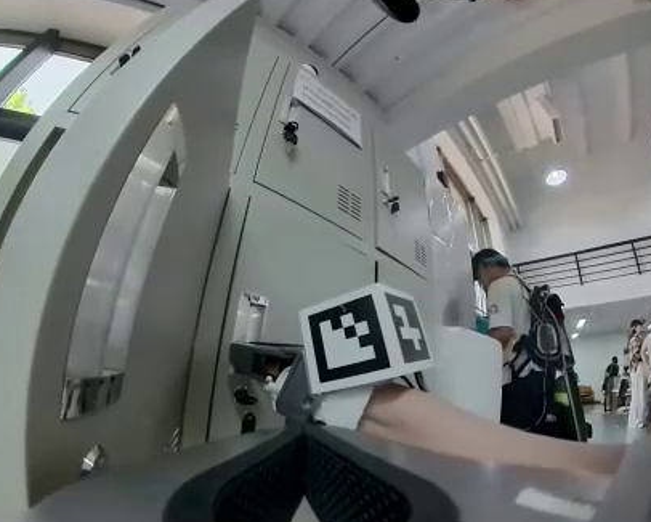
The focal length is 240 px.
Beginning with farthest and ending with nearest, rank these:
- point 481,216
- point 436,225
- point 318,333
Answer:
point 481,216
point 436,225
point 318,333

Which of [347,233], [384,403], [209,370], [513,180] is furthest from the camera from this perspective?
[513,180]

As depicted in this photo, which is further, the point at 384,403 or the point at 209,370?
the point at 209,370

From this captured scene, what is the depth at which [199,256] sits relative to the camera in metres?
0.232

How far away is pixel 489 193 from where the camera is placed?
5.171 meters

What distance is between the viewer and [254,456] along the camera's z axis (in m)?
0.064

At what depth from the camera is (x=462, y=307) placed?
2.932 ft

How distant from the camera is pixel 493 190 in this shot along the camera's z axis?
510.4 cm

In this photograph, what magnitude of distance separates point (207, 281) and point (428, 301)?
1.904ft

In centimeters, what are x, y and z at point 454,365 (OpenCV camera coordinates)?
(37.7, 28.5, 61.0)

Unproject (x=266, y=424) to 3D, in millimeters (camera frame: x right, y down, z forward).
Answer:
(-75, 211, 261)

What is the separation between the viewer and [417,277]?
2.080 ft

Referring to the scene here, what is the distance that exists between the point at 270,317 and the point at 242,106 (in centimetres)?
37.4

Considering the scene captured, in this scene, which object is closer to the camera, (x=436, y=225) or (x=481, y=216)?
(x=436, y=225)

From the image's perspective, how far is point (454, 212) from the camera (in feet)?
3.662

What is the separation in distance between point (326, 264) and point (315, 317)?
248 millimetres

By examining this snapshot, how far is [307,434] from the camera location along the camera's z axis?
0.085m

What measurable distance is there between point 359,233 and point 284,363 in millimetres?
363

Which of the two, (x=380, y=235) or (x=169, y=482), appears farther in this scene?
(x=380, y=235)

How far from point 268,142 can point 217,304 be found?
29.9cm

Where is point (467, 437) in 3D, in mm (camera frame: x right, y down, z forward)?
(99, 113, 123)

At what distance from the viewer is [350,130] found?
2.002ft

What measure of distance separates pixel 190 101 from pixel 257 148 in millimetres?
307
